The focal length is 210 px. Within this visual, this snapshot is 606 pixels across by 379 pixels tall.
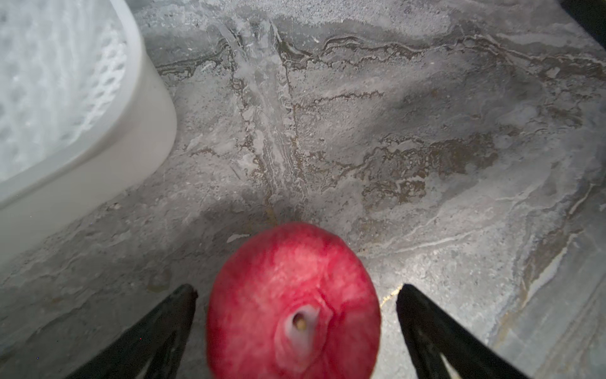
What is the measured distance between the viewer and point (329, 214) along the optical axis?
0.147 meters

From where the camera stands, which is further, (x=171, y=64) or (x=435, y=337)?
(x=171, y=64)

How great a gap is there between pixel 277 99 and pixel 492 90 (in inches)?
7.22

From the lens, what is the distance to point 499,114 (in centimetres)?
17.5

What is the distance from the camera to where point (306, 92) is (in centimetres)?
16.6

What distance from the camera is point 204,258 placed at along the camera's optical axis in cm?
13.4

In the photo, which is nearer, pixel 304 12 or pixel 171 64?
pixel 171 64

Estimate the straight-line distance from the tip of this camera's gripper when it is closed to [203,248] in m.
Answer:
0.074

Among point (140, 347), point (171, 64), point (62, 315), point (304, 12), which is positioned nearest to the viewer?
point (140, 347)

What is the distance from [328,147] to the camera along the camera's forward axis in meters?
0.157

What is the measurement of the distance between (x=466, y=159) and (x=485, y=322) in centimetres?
10.6

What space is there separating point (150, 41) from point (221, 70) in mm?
60

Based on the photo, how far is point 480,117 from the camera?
173 mm

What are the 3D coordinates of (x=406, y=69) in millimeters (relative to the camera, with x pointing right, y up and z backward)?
(91, 86, -178)

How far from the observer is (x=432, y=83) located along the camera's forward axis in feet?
0.580

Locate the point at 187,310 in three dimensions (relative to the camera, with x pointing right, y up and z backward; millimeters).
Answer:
(-48, -52, -90)

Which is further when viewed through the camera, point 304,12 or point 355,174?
point 304,12

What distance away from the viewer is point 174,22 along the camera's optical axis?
170 millimetres

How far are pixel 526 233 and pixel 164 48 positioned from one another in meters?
0.302

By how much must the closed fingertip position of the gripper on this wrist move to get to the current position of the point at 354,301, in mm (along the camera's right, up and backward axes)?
(23, 2, 6)

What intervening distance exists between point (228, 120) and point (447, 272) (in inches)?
7.22

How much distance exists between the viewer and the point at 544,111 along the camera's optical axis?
0.180 m

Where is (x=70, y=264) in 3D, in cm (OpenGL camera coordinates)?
(-13.7, -4.9, -12.8)

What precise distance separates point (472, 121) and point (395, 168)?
0.261ft

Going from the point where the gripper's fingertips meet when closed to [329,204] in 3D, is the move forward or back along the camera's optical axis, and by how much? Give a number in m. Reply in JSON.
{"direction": "forward", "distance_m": 0.053}

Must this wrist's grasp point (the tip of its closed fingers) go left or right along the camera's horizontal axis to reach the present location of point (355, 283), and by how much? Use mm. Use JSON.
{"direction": "right", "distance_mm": 25}

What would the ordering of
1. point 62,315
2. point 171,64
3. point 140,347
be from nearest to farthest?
point 140,347 → point 62,315 → point 171,64
